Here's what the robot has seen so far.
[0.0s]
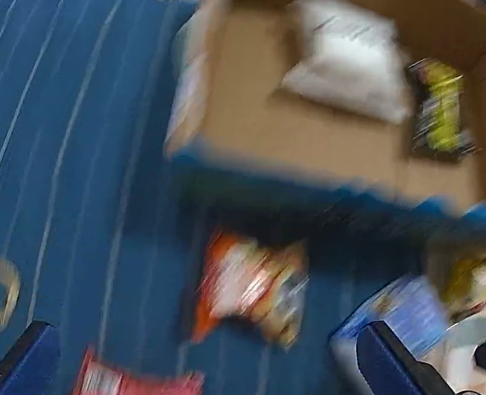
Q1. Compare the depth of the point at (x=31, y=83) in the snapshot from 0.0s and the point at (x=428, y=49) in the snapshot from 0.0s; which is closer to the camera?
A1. point at (x=31, y=83) in the snapshot from 0.0s

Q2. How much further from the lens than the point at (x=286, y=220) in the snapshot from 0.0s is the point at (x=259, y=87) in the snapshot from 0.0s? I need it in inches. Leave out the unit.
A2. 2

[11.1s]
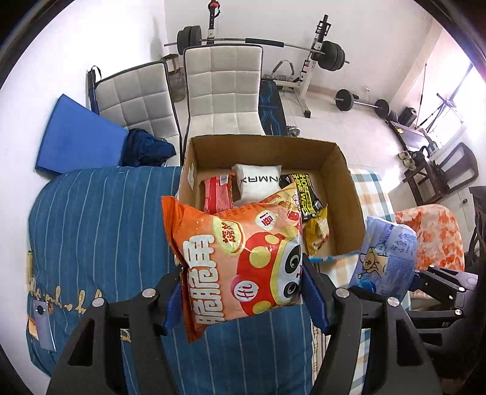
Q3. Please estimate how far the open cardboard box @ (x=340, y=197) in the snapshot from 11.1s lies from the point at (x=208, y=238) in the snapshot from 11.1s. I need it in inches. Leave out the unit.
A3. 14

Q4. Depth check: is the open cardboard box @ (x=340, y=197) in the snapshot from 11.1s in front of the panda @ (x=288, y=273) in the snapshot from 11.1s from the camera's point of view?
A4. No

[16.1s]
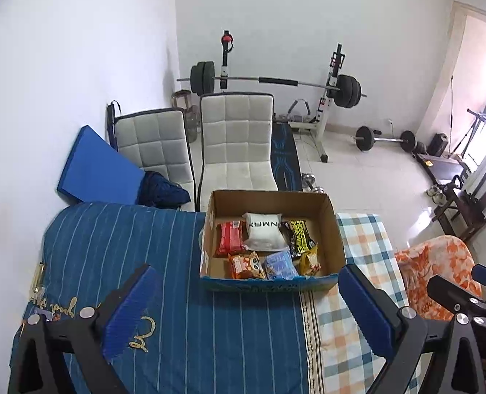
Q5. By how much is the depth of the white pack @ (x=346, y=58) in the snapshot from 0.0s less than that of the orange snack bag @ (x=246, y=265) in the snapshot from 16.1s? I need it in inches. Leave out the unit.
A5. 8

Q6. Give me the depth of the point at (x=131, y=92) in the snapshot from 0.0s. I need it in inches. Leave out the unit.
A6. 13

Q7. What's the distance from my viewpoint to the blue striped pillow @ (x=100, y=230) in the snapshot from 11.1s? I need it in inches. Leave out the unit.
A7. 14

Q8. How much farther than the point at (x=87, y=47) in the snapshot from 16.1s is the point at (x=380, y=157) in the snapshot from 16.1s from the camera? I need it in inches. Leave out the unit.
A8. 70

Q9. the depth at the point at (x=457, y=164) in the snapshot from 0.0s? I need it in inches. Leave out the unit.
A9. 14

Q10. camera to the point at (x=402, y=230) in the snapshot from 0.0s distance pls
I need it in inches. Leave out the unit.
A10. 11

